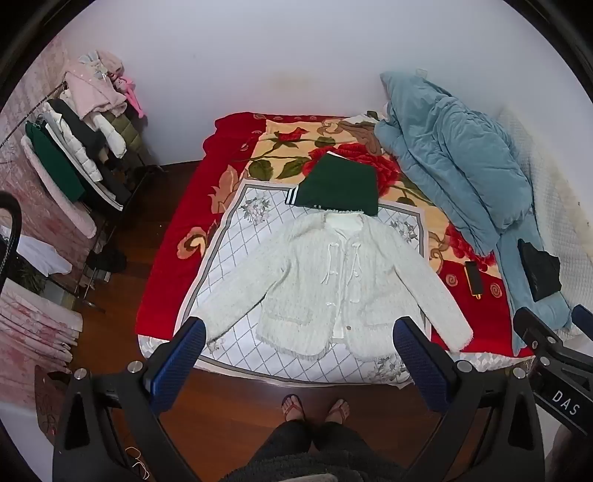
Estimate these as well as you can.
What's the z-distance of the point at <401, 217> from the camera? Answer in a sentence.
Its depth is about 855 mm.
I need the actual distance from the bed at pixel <162, 281> to the point at <271, 389>, not the on-screen one. Tell me briefly.
Estimated: 709 mm.
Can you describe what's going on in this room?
Someone in sandals stands on a wooden floor in front of a bed where a few clothes are laid out. More clothes hang on a rack to the left, and a bunched-up blue comforter is on the right side of the bed. Black robotic or gripper-like parts show along the bottom and sides of the view.
Distance of the bed at pixel <162, 281> from the lens? Answer in a sentence.
The bed at pixel <162, 281> sits about 751 mm away.
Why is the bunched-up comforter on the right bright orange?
It isn't orange; the comforter is a light blue.
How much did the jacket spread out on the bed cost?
The photo can't tell me what the jacket cost.
